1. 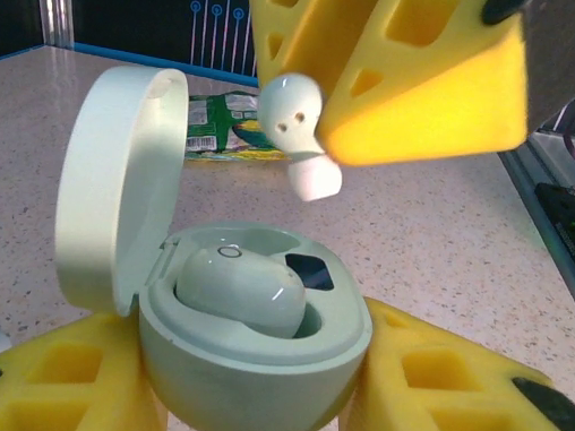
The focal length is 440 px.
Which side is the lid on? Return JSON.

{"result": "left"}

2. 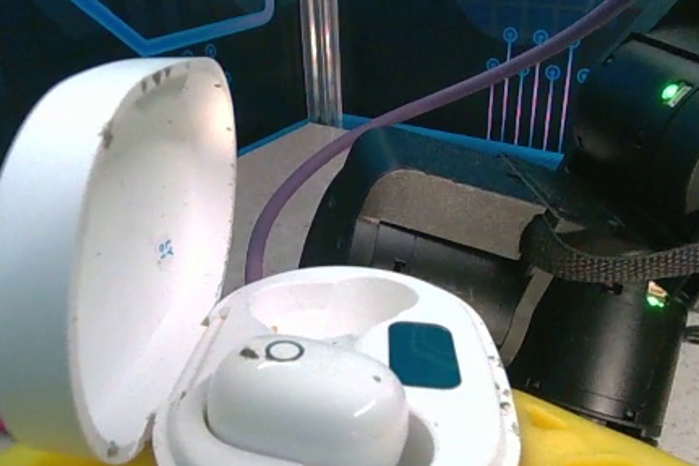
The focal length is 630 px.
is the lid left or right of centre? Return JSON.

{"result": "left"}

